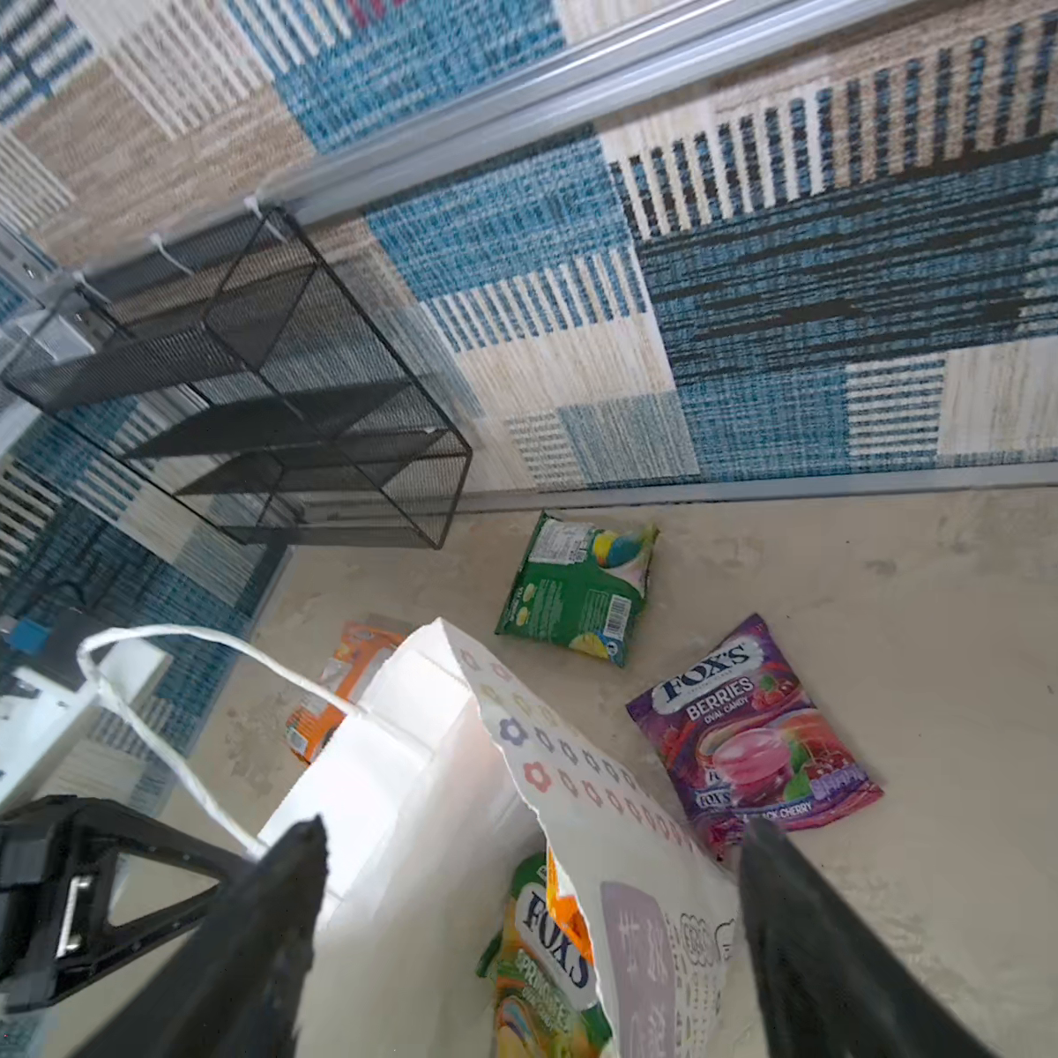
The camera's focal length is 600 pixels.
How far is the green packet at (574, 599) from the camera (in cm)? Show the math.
Real size ≈ 11.4 cm
Edge pixels: (563, 644), (594, 526)
Size in pixels = √((594 - 563)² + (644 - 526)²) = 122 px
Depth = focal length × real size / size in pixels = 600 × 11.4 / 122 = 56.1 cm
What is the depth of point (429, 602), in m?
0.697
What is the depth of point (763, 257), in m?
0.448
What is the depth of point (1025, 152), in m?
0.353
